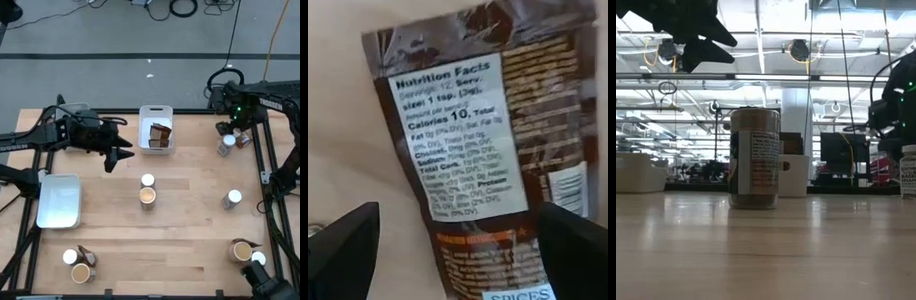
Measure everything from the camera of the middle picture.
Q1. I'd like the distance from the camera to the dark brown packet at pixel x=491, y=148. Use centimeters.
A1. 12.9 cm

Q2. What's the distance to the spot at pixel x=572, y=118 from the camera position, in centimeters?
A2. 13.2 cm

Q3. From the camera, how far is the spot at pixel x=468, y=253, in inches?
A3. 5.4 in

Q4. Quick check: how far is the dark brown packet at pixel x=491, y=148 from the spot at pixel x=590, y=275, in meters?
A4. 0.062 m

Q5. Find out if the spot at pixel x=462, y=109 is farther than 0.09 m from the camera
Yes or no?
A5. Yes

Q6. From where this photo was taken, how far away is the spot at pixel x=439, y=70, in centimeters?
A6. 11.8 cm

